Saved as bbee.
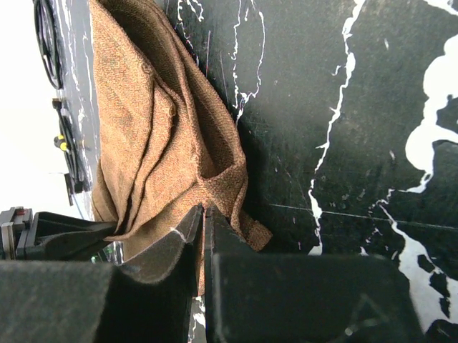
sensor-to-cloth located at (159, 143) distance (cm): 17.3
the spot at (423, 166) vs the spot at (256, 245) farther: spot at (256, 245)
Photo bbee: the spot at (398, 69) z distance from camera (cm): 7.2
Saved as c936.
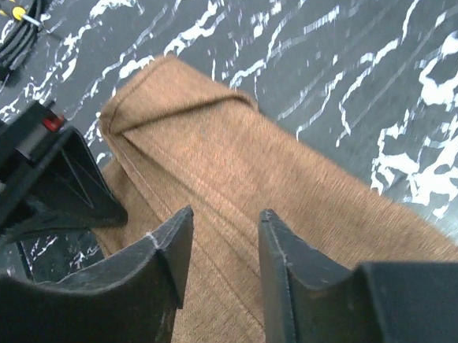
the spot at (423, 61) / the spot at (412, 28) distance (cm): 2.4
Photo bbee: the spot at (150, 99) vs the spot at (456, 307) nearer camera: spot at (456, 307)
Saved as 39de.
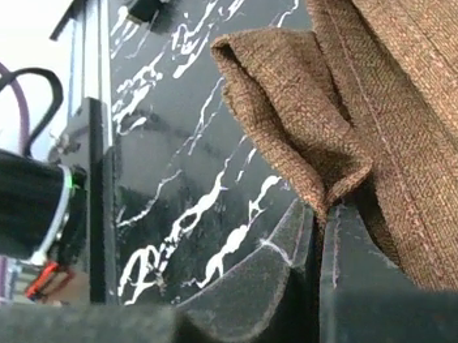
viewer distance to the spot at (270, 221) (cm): 21.5
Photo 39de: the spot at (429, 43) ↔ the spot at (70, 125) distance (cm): 36.8
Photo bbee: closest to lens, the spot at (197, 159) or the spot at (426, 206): spot at (426, 206)
